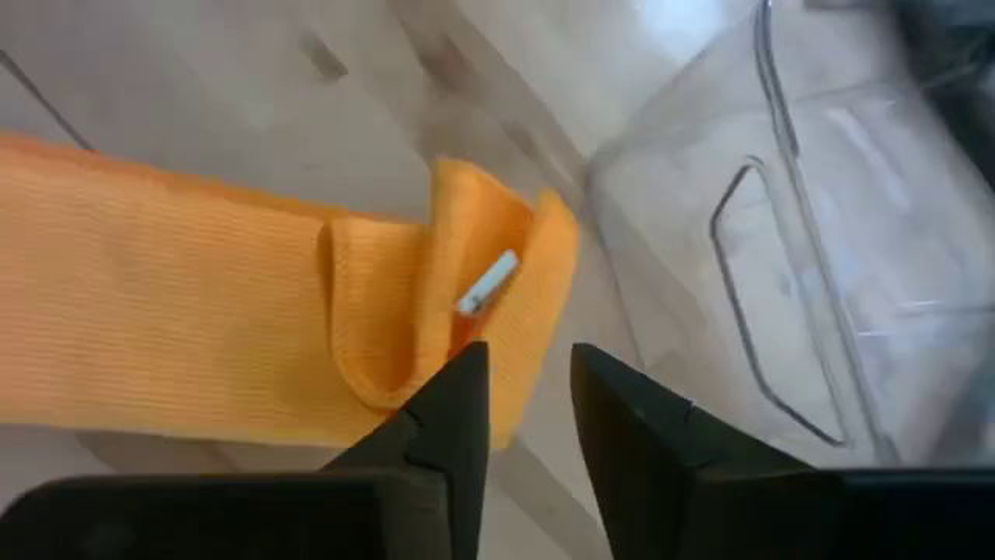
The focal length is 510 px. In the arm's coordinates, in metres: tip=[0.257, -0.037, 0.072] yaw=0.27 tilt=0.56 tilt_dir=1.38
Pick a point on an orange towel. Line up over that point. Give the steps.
Orange towel: at (188, 313)
Going straight down, the gripper lands at: (502, 363)
Offset right in the image ≈ -0.085 m
Offset up in the image ≈ 0.013 m
Image right, in the arm's axes = (cos(yaw), sin(yaw)) = (cos(0.27), sin(0.27)) = (0.964, 0.267)
Image up, in the arm's axes = (-sin(yaw), cos(yaw)) = (-0.267, 0.964)
Move = offset right * image right + offset up * image up = -0.085 * (0.964, 0.267) + 0.013 * (-0.267, 0.964) = (-0.085, -0.010) m
Goal = tip + move = (0.257, -0.037) + (-0.085, -0.010) = (0.172, -0.047) m
Length of the move = sqrt((-0.085)^2 + (-0.010)^2) = 0.086 m
Lined up already (within 0.02 m)? 0.086 >= 0.02, so no
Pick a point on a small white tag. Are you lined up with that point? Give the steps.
Small white tag: at (485, 283)
Going straight down, the gripper lands at: (502, 363)
Offset right in the image ≈ -0.006 m
Offset up in the image ≈ 0.022 m
Image right, in the arm's axes = (cos(yaw), sin(yaw)) = (cos(0.27), sin(0.27)) = (0.964, 0.267)
Image up, in the arm's axes = (-sin(yaw), cos(yaw)) = (-0.267, 0.964)
Move = offset right * image right + offset up * image up = -0.006 * (0.964, 0.267) + 0.022 * (-0.267, 0.964) = (-0.012, 0.020) m
Goal = tip + move = (0.257, -0.037) + (-0.012, 0.020) = (0.245, -0.017) m
Length of the move = sqrt((-0.012)^2 + 0.020^2) = 0.023 m
Lined up (within 0.02 m)? 0.023 >= 0.02, so no
